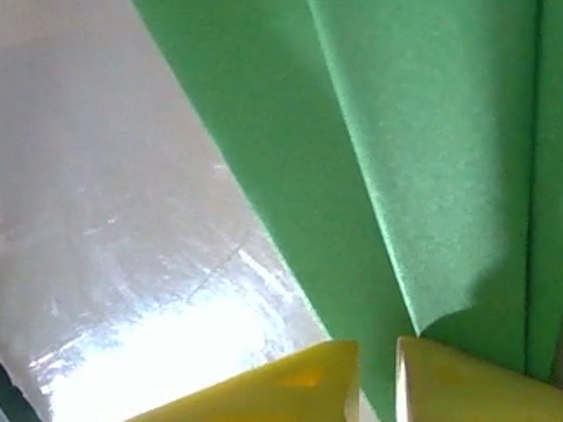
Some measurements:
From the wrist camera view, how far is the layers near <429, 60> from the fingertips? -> 4.6 cm
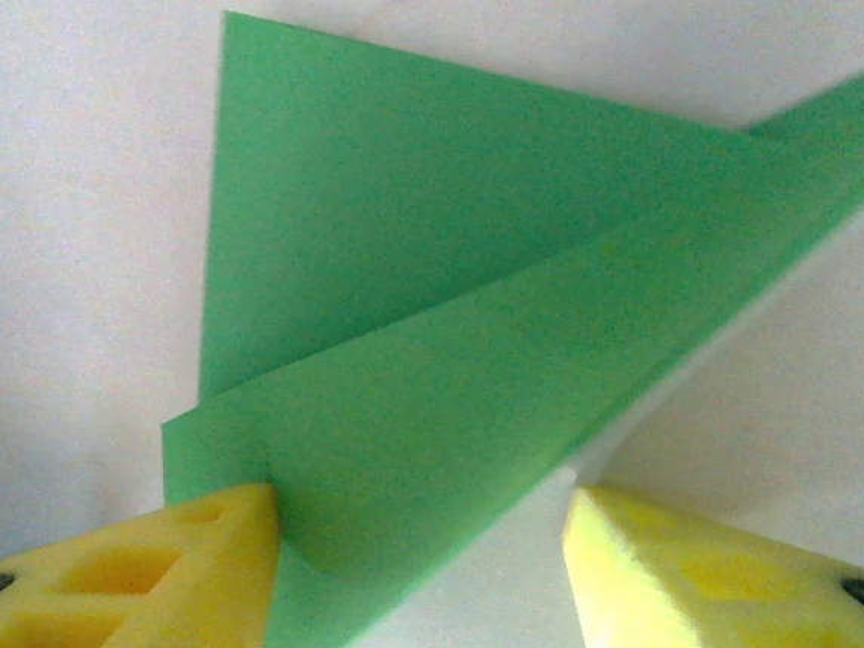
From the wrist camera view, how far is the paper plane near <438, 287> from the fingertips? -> 3.7 cm
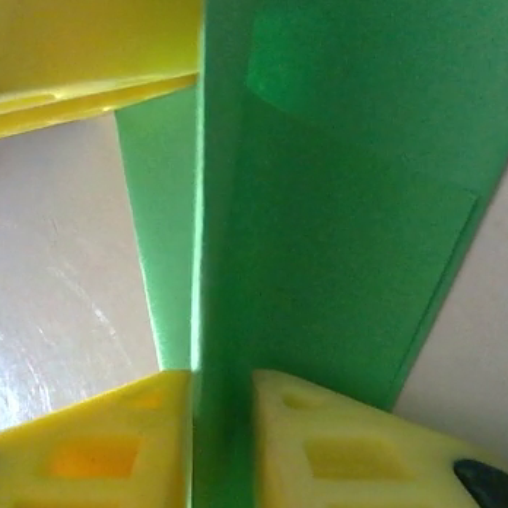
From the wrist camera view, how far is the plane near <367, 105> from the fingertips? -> 5.2 cm
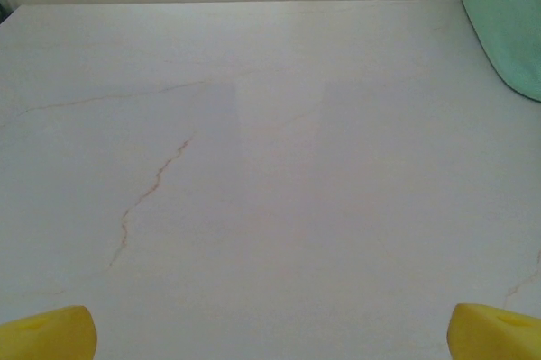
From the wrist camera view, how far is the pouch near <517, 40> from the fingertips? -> 28.5 cm
